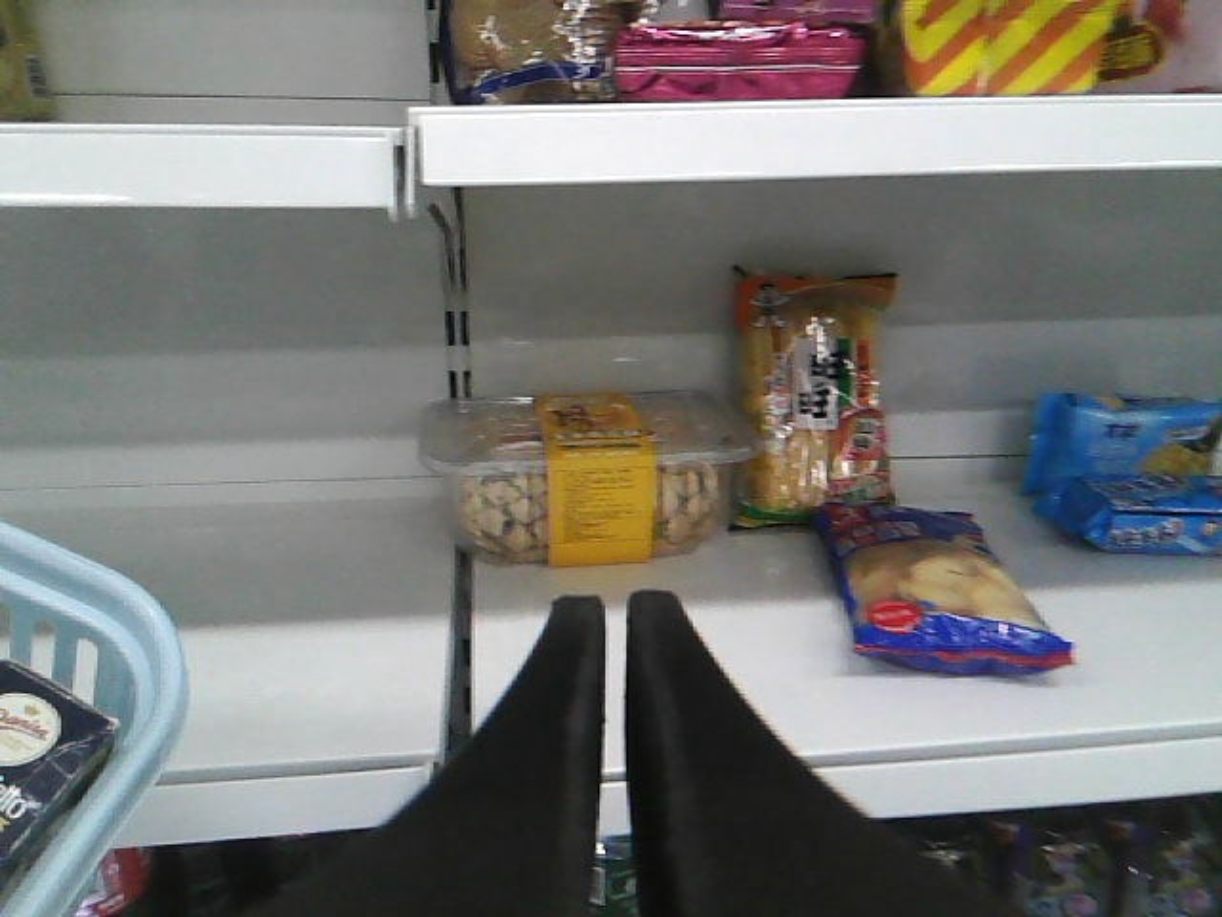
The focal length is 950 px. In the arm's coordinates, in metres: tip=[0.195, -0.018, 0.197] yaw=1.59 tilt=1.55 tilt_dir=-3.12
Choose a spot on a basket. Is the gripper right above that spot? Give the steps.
Basket: pixel (62, 600)
Spot straight below the gripper: (614, 661)
Offset right in the picture ≈ -0.184 m
Offset up in the picture ≈ 0.179 m
Picture right, in the arm's axes = (cos(yaw), sin(yaw)) = (cos(1.59), sin(1.59)) = (-0.019, 1.000)
Picture up, in the arm's axes = (-sin(yaw), cos(yaw)) = (-1.000, -0.019)
Move = offset right × picture right + offset up × picture up = -0.184 × (-0.019, 1.000) + 0.179 × (-1.000, -0.019) = (-0.176, -0.187) m
Target = tip + move = (0.195, -0.018) + (-0.176, -0.187) = (0.019, -0.205) m
Length of the move = √((-0.176)² + (-0.187)²) = 0.257 m
Lined up (within 0.02 m)? 0.257 ≥ 0.02, so no
